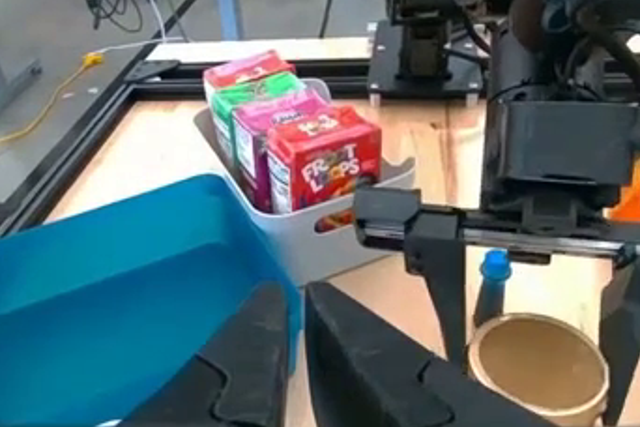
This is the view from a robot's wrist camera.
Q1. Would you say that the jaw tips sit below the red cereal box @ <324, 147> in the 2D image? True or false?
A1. true

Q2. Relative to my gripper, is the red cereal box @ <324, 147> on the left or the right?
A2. right

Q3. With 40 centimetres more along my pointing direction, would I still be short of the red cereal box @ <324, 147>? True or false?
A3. false

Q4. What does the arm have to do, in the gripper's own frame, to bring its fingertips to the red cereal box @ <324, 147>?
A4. right 4.7 centimetres / down 4.9 centimetres / forward 31.5 centimetres

